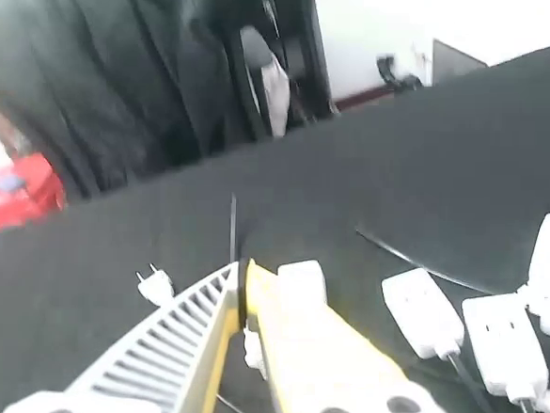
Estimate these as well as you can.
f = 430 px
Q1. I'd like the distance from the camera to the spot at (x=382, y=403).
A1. 7.2 cm.

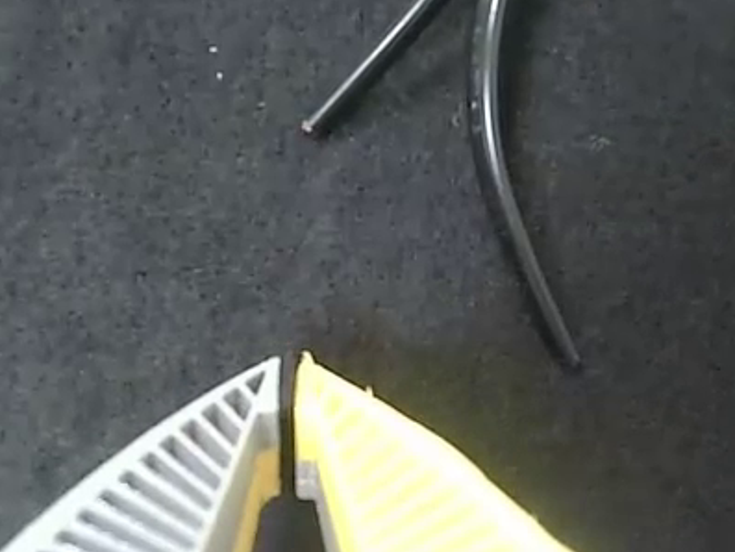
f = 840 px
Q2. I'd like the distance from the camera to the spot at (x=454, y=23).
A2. 14.0 cm.

